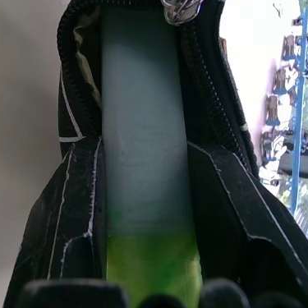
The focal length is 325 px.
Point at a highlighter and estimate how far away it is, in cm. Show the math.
Pixel: (146, 144)
Edges: (105, 159), (187, 158)
Apparent size = √((187 - 105)² + (159 - 158)²) = 82 px
Actual size ≈ 2.1 cm
Depth = focal length · actual size / apparent size = 325 · 2.1 / 82 = 8.3 cm
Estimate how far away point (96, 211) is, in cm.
6.5
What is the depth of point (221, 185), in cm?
6.8
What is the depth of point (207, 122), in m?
0.089
